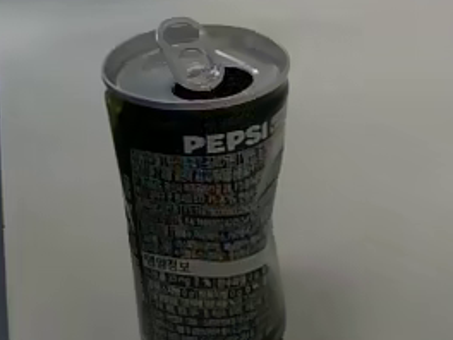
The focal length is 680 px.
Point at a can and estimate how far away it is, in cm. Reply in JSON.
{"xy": [196, 201], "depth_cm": 18.0}
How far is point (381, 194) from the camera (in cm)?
30.0
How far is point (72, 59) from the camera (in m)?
0.44
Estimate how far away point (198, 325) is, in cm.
20.3
